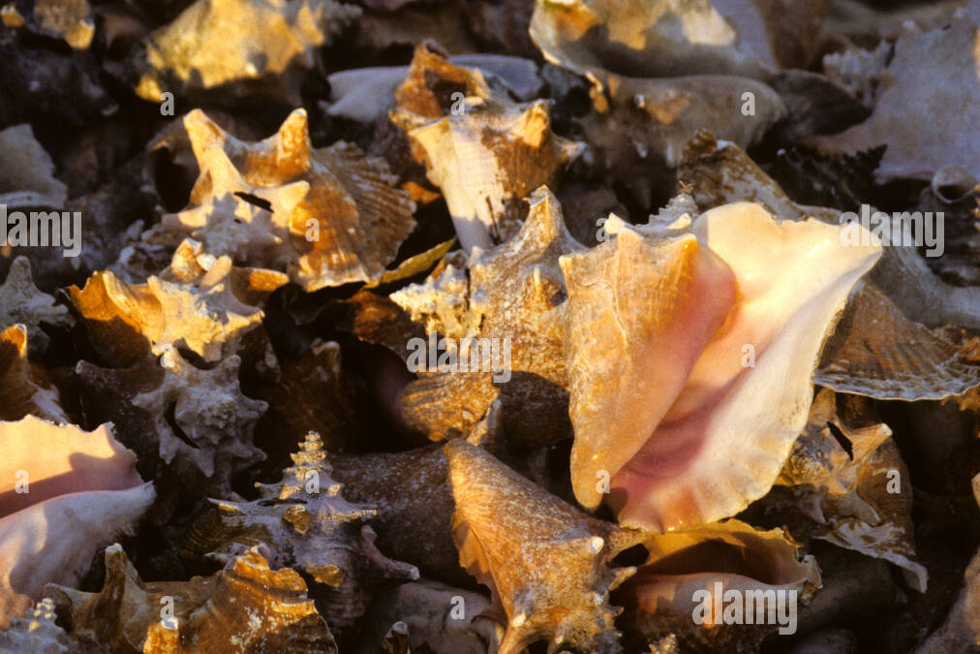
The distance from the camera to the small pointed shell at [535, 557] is 85 cm.
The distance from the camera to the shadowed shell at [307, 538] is 90 cm.
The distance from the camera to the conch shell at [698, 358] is 93 cm.
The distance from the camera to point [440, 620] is 92 cm.
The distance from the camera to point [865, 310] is 94 cm.
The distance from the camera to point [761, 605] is 85 cm.
